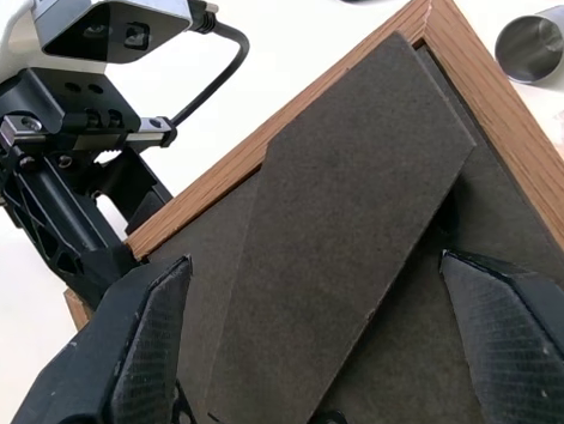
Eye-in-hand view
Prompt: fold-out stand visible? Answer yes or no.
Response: Yes.

